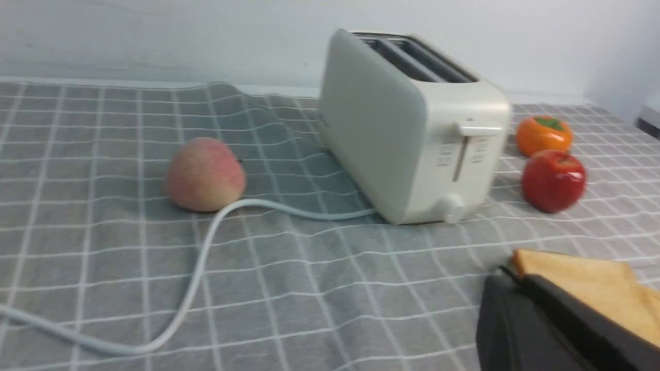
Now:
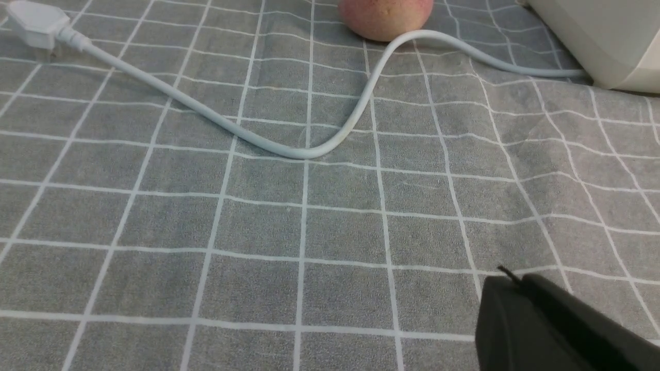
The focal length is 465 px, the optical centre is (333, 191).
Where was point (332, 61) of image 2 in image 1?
[163, 239]
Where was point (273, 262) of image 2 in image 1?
out of view
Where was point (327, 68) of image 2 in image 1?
[160, 249]
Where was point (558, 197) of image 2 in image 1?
[363, 340]
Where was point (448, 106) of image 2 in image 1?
[271, 267]
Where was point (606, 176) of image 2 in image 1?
[399, 306]
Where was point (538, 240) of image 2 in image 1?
out of view
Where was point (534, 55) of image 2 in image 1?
[339, 200]
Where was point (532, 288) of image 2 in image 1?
on the gripper
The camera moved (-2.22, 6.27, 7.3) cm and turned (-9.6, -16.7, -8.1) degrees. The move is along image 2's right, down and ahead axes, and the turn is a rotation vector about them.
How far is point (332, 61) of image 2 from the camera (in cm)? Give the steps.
Match in image 1: (163, 239)
Lens distortion: small
With the camera's turn undone = (163, 239) rotated by (9.6, 16.7, 8.1) degrees = (306, 146)
Shift in y = 146 − 61 = 85 px
Pixels from centre = 146 − 191 = -45 px
Depth = (focal length × move down − pixels from centre × move ahead) / shift = (465 × 6.27 − (-45) × 7.3) / 85 = (2915.55 − (-328.5)) / 85 = 3244.05 / 85 = 38.2 cm
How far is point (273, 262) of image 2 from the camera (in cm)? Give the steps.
Match in image 1: out of view, so can't triangulate
Depth ≈ 22.8 cm
